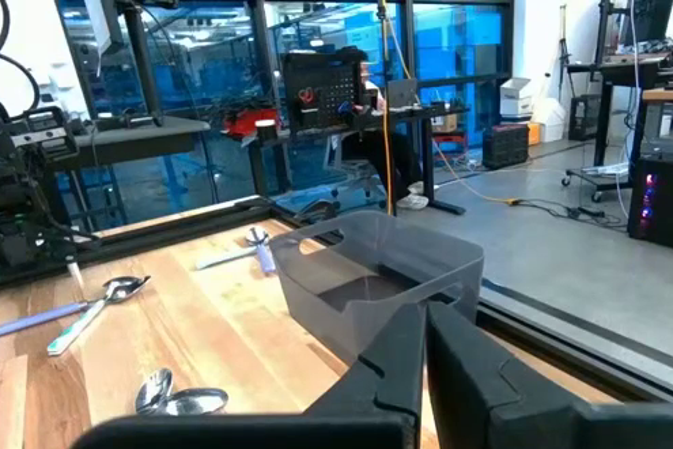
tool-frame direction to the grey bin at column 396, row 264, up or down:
down
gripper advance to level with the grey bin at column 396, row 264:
0.369 m
